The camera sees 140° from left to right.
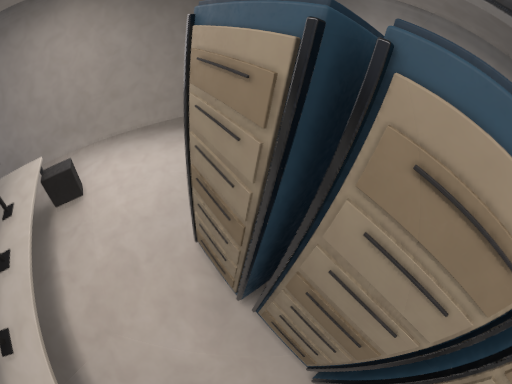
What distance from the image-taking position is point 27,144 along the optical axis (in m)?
2.21

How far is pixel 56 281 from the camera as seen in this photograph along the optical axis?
1.48 m

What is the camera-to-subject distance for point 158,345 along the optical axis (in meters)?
1.42

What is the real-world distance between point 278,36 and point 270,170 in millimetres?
470

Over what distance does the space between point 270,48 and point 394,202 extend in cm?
58.7

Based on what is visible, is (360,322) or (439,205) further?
(360,322)

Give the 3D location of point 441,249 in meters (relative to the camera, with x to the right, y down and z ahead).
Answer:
(0.489, 0.152, 0.383)

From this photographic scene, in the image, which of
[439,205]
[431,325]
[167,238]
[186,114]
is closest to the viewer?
[439,205]

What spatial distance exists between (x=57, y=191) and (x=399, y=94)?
3.62 meters

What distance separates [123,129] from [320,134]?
14.415 ft

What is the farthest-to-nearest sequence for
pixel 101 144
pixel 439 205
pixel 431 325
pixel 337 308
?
pixel 101 144
pixel 337 308
pixel 431 325
pixel 439 205

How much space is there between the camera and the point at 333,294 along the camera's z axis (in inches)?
31.29

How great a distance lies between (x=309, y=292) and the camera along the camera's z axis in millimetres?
933

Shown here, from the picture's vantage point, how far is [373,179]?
0.51 metres

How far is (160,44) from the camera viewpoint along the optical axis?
10.005 feet

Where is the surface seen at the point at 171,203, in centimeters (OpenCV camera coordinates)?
(-114.2, 15.5, 266.9)

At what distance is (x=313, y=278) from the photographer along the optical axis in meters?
0.87

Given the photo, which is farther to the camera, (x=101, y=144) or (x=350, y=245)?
(x=101, y=144)

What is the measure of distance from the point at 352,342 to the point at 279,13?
141.7cm

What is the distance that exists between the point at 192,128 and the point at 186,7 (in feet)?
12.02

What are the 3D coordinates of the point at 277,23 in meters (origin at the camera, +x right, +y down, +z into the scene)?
(0.068, -0.536, 0.512)

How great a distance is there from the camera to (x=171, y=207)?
262.1cm

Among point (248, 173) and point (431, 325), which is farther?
point (248, 173)
